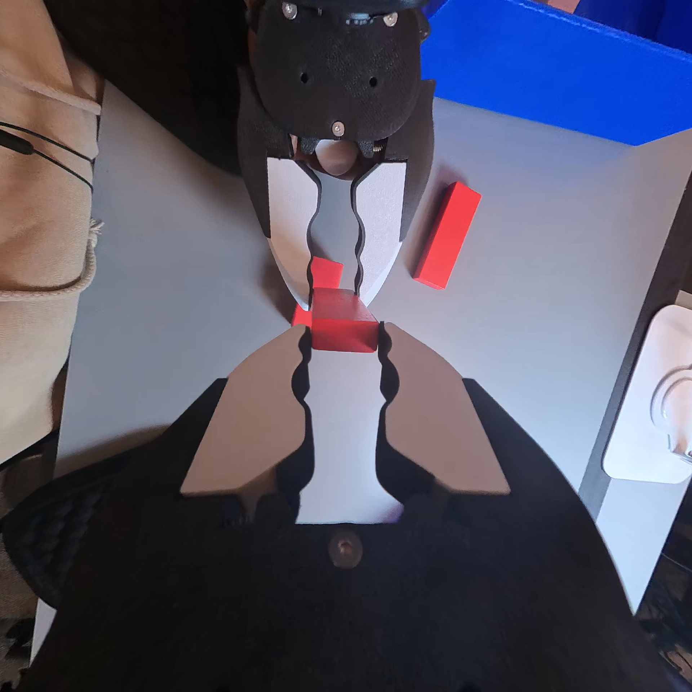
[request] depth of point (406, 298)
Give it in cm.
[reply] 28
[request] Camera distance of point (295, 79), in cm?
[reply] 13
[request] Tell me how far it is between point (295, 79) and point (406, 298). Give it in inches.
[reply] 7
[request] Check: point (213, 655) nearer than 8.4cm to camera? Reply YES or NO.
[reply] YES.
